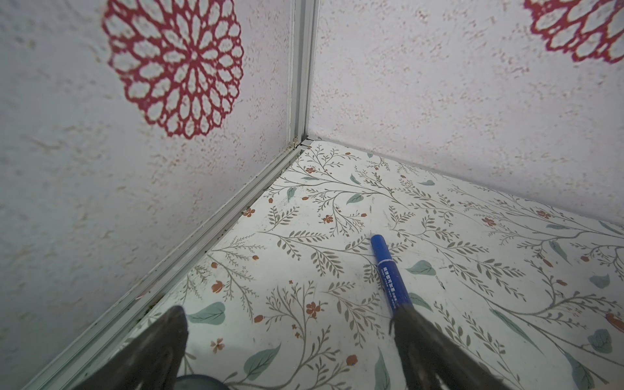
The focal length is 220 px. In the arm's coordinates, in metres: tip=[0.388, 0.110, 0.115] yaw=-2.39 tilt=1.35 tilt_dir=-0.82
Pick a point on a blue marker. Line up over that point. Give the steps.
Blue marker: pixel (388, 270)
Going straight down, the gripper lands at: (289, 387)
Error right in the image ≈ 0.098 m
Error up in the image ≈ 0.082 m
Image right, in the arm's axes = (cos(yaw), sin(yaw)) = (cos(-2.39), sin(-2.39)) = (-0.731, -0.683)
Image up, in the arm's axes = (-sin(yaw), cos(yaw)) = (0.683, -0.731)
Move = error right × image right + error up × image up = 0.098 × (-0.731, -0.683) + 0.082 × (0.683, -0.731) = (-0.016, -0.127) m
New position = tip + move = (0.388, 0.110) + (-0.016, -0.127) = (0.372, -0.017) m
Distance to move = √((-0.016)² + (-0.127)²) = 0.128 m
Lined up to begin with (within 0.02 m)? 0.128 ≥ 0.02, so no
